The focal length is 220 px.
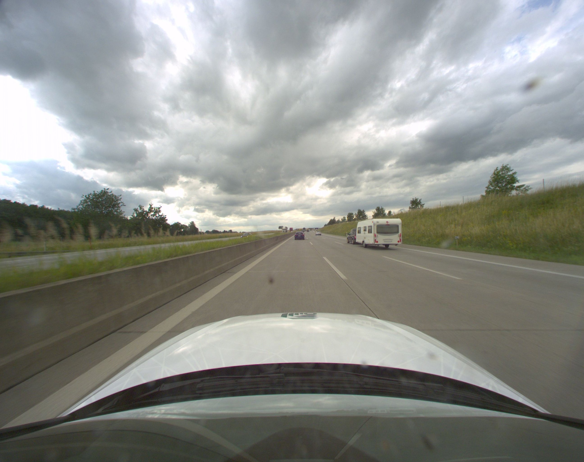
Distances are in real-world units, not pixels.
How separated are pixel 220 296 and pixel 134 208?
54.8 metres

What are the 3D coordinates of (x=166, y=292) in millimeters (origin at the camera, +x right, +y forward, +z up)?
(-2872, 4849, -1369)

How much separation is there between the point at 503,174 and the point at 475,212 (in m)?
14.7

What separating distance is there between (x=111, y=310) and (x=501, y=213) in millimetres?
30475

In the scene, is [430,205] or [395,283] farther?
[430,205]

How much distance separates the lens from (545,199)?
19800 mm

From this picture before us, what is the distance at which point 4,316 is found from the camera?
2.27 meters

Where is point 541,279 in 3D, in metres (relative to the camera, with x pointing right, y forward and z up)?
(7.28, 6.47, -1.46)

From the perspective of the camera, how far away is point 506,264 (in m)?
9.25

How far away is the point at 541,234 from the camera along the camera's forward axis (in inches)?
580

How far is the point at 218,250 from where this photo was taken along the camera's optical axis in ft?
27.3

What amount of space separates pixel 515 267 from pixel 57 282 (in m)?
13.1

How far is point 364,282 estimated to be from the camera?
644 centimetres

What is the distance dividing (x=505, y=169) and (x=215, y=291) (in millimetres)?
45365

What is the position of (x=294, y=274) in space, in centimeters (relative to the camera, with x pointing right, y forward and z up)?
(-4, 761, -155)

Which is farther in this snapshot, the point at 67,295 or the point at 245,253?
the point at 245,253

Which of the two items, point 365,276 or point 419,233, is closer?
point 365,276

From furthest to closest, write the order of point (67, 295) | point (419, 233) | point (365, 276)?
1. point (419, 233)
2. point (365, 276)
3. point (67, 295)

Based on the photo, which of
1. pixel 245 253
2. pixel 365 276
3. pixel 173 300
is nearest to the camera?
pixel 173 300

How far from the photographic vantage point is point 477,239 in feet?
62.4

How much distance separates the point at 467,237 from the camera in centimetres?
2054

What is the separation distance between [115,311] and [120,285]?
426 millimetres

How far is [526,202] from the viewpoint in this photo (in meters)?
21.4
